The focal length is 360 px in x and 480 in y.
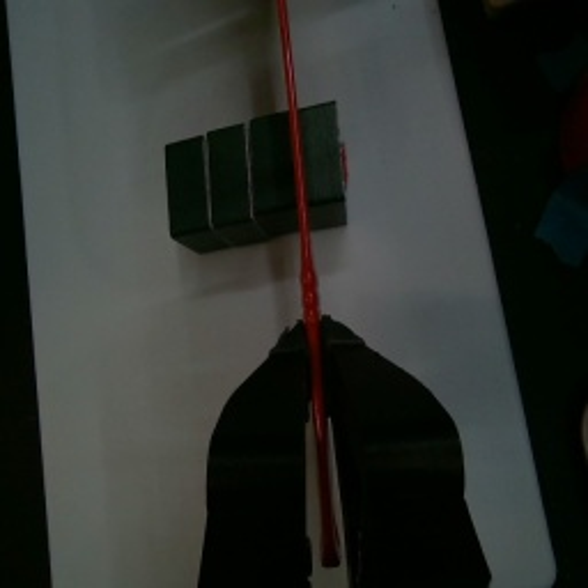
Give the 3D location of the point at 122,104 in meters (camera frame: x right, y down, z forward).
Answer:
(-0.098, -0.081, 0.201)

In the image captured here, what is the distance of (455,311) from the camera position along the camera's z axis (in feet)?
0.550

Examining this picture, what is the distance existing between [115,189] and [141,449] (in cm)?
10.7

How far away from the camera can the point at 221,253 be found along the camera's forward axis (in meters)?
0.187

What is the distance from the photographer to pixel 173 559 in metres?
0.180

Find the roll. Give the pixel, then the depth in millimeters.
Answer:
[230, 180], 153 millimeters

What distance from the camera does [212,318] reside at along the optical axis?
0.607 feet

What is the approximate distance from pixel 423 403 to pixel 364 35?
156mm

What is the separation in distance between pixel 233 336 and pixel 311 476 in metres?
0.064

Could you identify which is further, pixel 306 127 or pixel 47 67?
pixel 47 67

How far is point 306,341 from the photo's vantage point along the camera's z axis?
0.117m

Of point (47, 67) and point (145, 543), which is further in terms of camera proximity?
point (47, 67)

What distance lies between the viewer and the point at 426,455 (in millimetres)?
71

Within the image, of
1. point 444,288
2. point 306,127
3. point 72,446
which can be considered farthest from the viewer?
point 72,446

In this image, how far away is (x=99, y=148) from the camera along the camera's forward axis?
20.2cm

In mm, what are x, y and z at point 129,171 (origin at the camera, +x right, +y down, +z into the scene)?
(-92, -51, 198)

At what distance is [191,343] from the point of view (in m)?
0.186

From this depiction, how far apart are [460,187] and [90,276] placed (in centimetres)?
19.7
